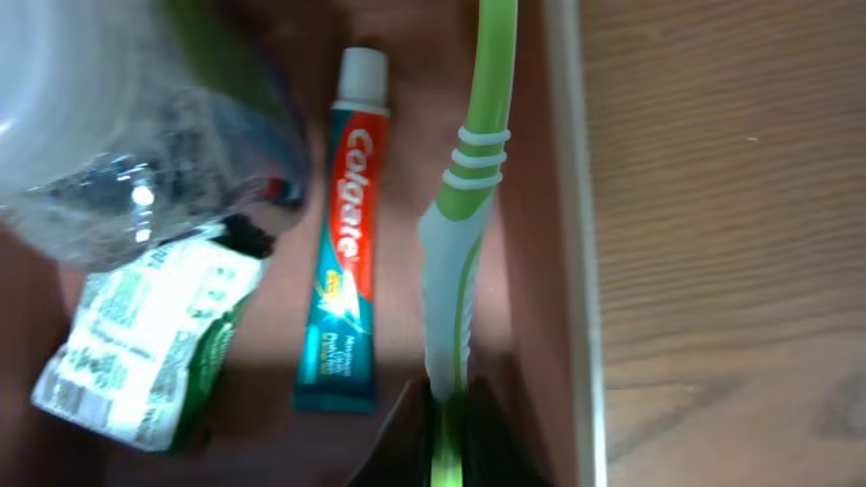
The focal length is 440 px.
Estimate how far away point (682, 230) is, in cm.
19.5
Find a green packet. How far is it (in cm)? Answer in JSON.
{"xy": [127, 378], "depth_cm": 15.4}
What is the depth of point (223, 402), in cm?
19.2
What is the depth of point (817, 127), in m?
0.19
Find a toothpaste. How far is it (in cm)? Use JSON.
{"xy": [334, 387], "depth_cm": 18.4}
